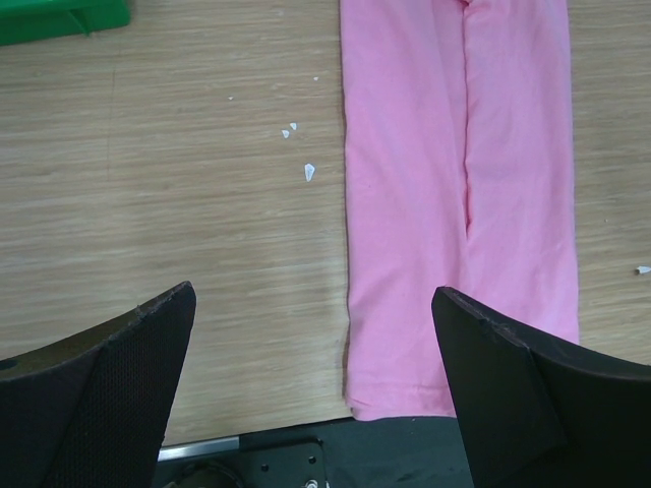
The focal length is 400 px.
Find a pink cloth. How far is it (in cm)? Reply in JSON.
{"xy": [460, 167], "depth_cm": 38.5}
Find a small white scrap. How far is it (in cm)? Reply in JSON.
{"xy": [310, 168], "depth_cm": 36.6}
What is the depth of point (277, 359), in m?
0.35
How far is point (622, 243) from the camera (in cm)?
39.4
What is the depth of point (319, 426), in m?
0.35
